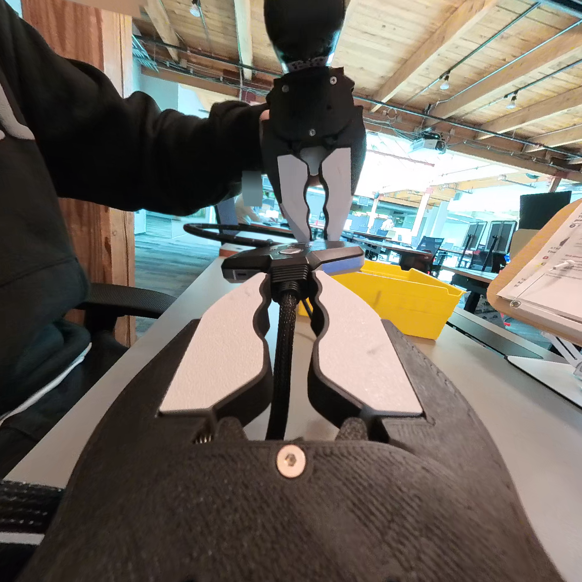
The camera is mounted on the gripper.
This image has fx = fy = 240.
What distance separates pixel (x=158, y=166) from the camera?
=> Close to 13.5 inches.
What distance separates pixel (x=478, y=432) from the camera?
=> Close to 2.3 inches.
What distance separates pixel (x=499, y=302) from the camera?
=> Close to 16.1 inches.
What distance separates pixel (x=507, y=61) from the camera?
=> Close to 133.1 inches.
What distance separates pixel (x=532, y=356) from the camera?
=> Close to 18.5 inches.
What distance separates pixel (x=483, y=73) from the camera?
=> Close to 146.4 inches.
